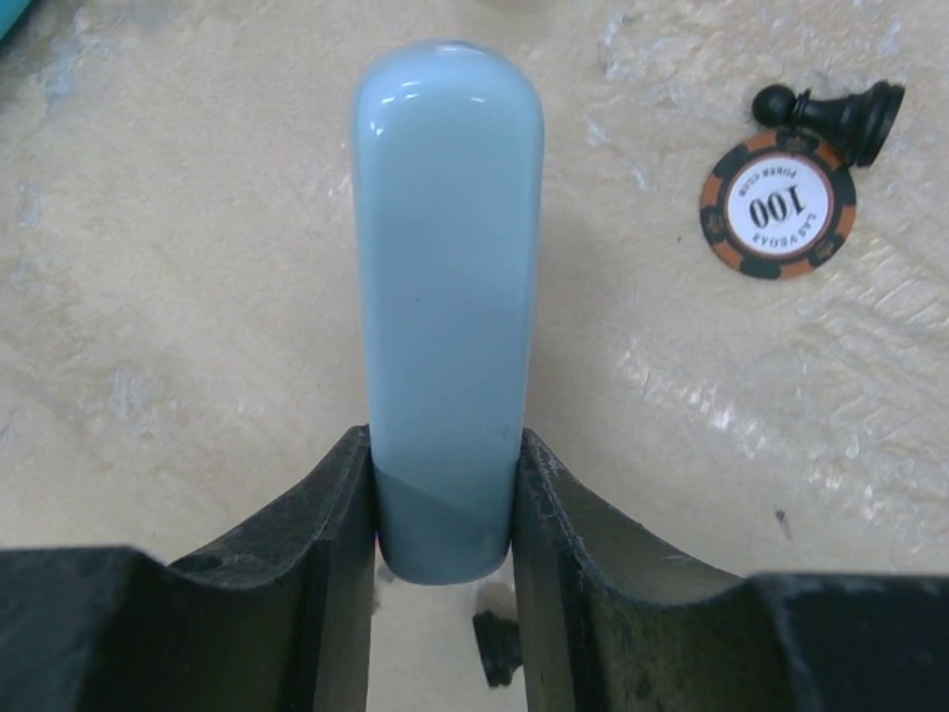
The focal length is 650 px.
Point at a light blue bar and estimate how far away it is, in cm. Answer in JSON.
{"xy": [447, 111], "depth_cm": 8.5}
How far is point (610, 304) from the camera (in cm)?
18.5
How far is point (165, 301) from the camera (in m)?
0.207
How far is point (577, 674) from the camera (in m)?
0.069
